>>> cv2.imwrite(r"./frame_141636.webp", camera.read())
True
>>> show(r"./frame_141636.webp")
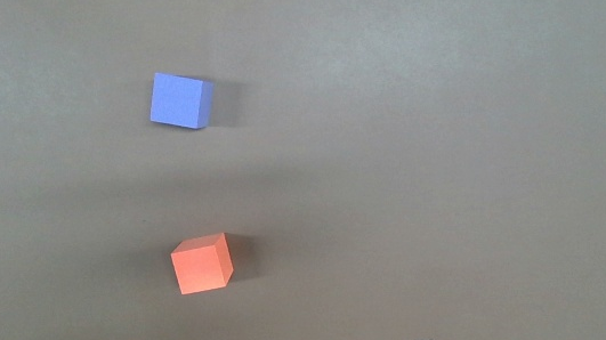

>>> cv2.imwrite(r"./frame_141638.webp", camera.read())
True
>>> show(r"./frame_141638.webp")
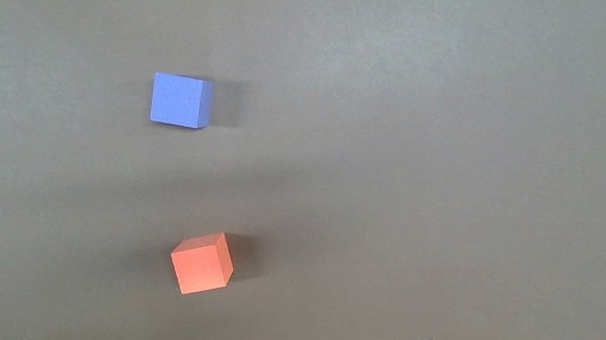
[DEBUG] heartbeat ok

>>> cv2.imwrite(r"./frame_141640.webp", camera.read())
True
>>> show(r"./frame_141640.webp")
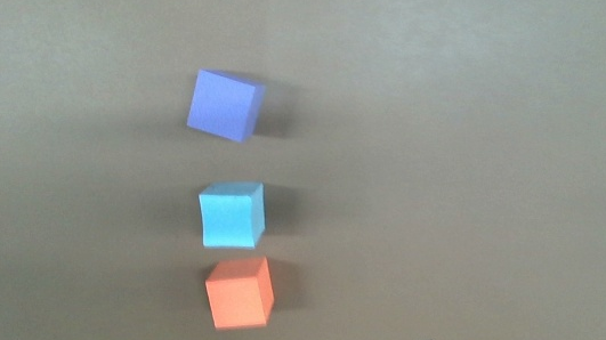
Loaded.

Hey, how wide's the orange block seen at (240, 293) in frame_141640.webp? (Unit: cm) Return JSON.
{"value_cm": 8.5}
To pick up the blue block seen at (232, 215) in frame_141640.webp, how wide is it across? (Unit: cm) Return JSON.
{"value_cm": 7.6}
